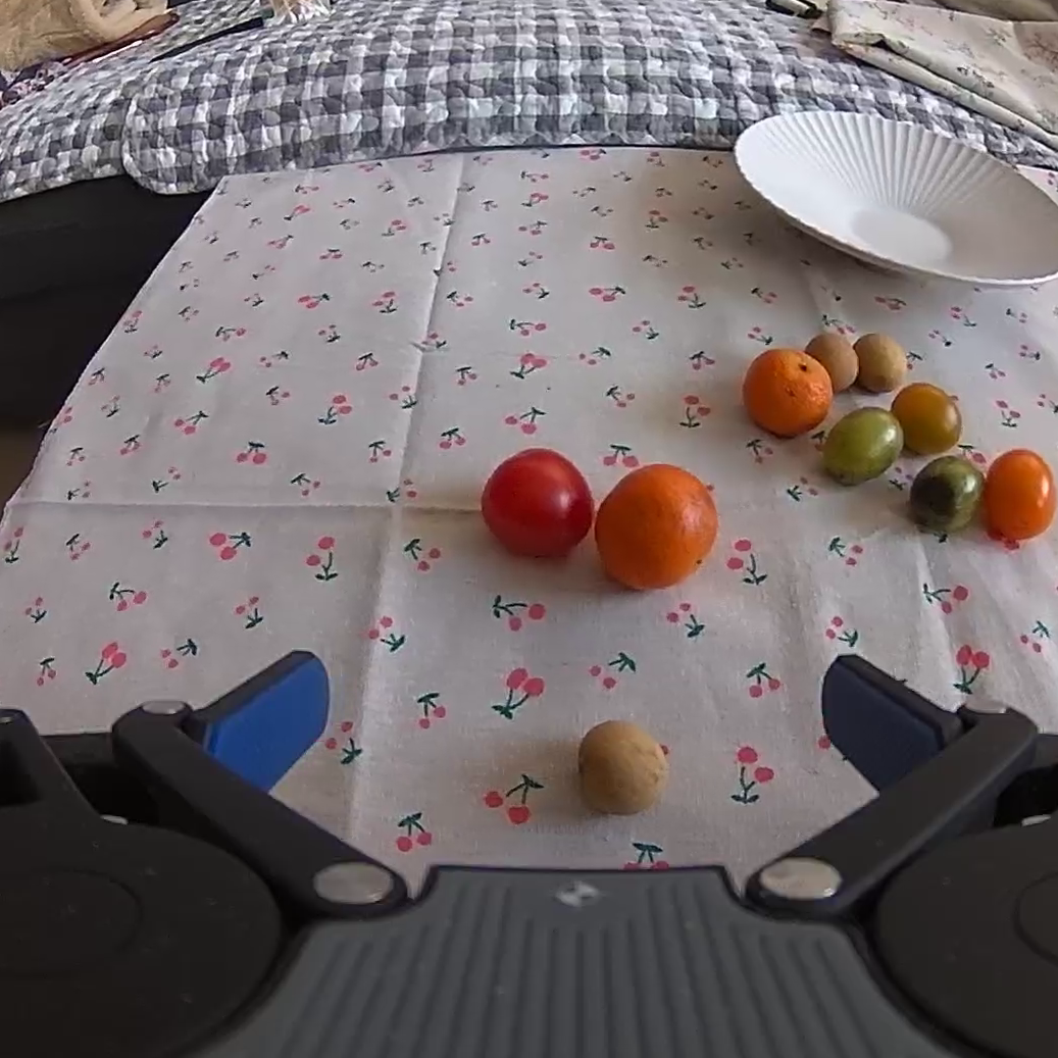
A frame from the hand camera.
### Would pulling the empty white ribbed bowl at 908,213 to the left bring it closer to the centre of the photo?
Yes

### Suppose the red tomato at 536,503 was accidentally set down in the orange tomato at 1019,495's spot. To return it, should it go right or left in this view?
Left

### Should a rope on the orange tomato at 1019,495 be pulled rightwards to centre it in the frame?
No

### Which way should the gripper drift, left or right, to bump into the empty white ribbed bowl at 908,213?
Right

